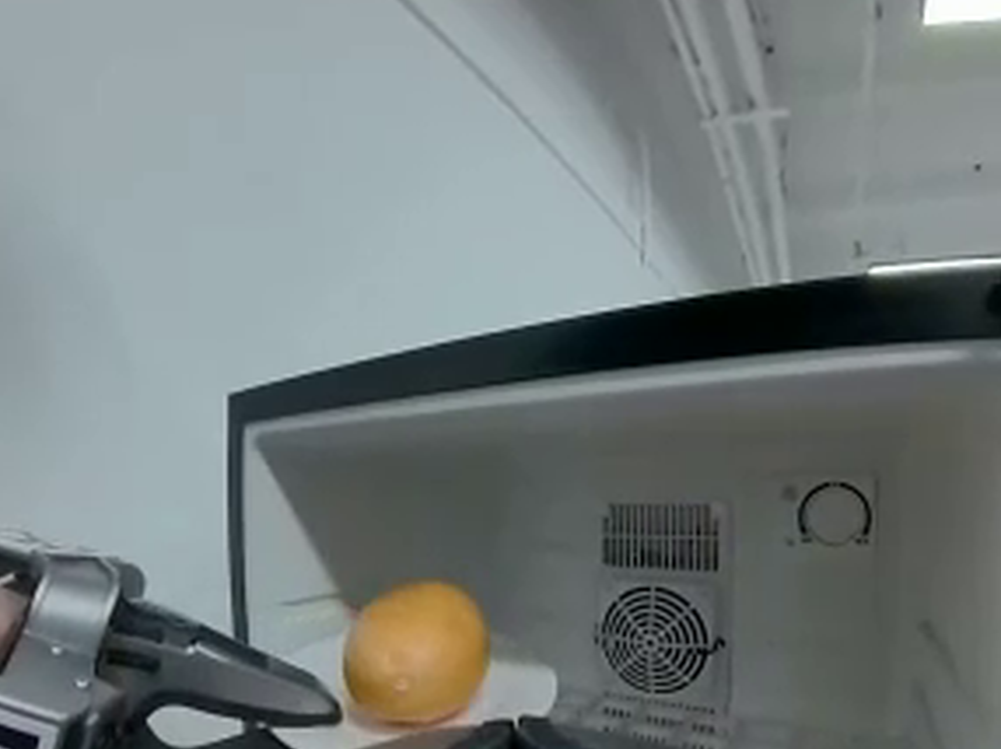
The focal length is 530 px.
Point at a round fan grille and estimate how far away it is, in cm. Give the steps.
Pixel: (656, 638)
Endpoints: (614, 600), (695, 681)
Apparent span = √((695 - 614)² + (681 - 600)²) = 115 px
Physical span ≈ 8.1 cm
Depth = focal length · physical span / apparent span = 530 · 8.1 / 115 = 37.3 cm
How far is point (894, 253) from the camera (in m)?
3.501
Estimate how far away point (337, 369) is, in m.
0.249
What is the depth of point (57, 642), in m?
0.139
